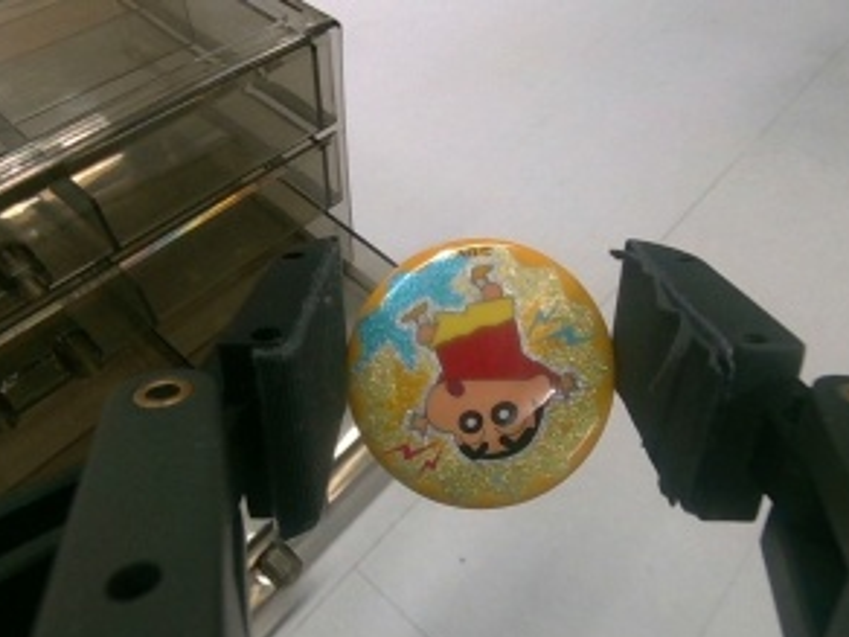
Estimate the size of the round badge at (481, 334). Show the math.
Physical size ≈ 4.1 cm
Endpoints: (481, 239), (481, 507)
Apparent size = 507 − 239 = 268 px
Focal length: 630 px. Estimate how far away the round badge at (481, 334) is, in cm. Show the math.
Distance = focal length × physical size ÷ apparent size = 630 × 4.1 ÷ 268 = 9.6 cm
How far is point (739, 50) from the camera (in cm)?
37.5
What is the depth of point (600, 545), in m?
0.205
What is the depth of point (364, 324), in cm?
9.7
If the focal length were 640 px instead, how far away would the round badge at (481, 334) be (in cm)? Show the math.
Distance = focal length × physical size ÷ apparent size = 640 × 4.1 ÷ 268 = 9.8 cm
